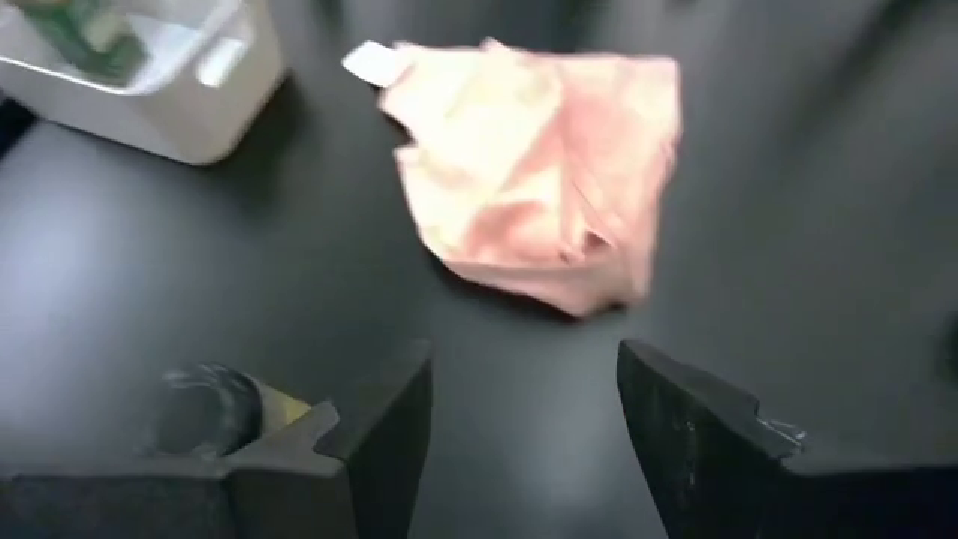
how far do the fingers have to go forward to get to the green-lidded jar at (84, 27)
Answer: about 29.0 cm
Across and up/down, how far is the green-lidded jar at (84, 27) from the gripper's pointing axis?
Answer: left 30.0 cm, then up 10.4 cm
